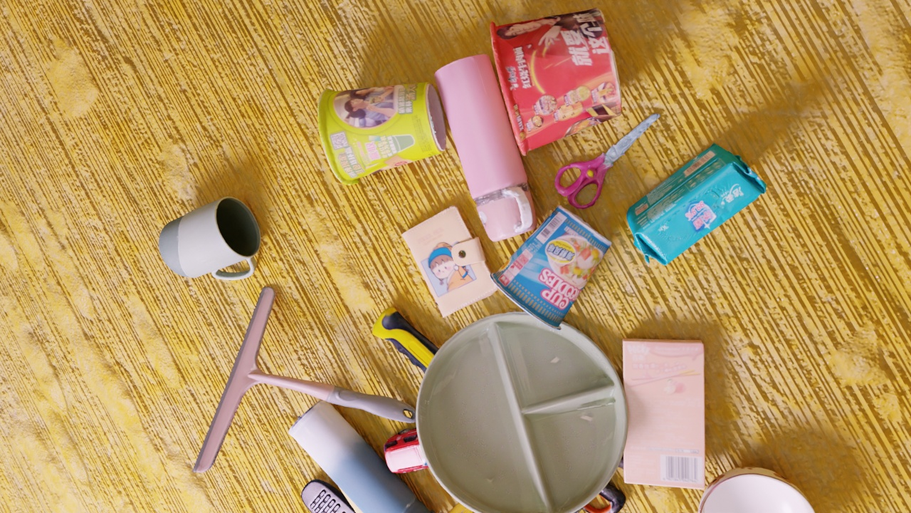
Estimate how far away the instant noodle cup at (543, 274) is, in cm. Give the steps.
Edges: (586, 223), (520, 308)
Actual span ≈ 11.7 cm
Span in pixels = √((586 − 520)² + (308 − 223)²) = 108 px
Focal length ≈ 650 px
Distance from the camera = focal length × actual span / span in pixels = 650 × 11.7 / 108 = 70.4 cm
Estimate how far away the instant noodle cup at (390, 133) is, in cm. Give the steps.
Edges: (318, 133), (446, 133)
Actual span ≈ 14.6 cm
Span in pixels = 446 − 318 = 128 px
Distance from the camera = focal length × actual span / span in pixels = 650 × 14.6 / 128 = 74.1 cm
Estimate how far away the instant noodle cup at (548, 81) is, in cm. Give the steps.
Edges: (542, 17), (574, 134)
Actual span ≈ 12.3 cm
Span in pixels = √((574 − 542)² + (134 − 17)²) = 121 px
Distance from the camera = focal length × actual span / span in pixels = 650 × 12.3 / 121 = 66.1 cm
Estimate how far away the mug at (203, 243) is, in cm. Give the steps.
Edges: (159, 238), (260, 238)
Actual span ≈ 13.4 cm
Span in pixels = 260 − 159 = 101 px
Distance from the camera = focal length × actual span / span in pixels = 650 × 13.4 / 101 = 86.2 cm
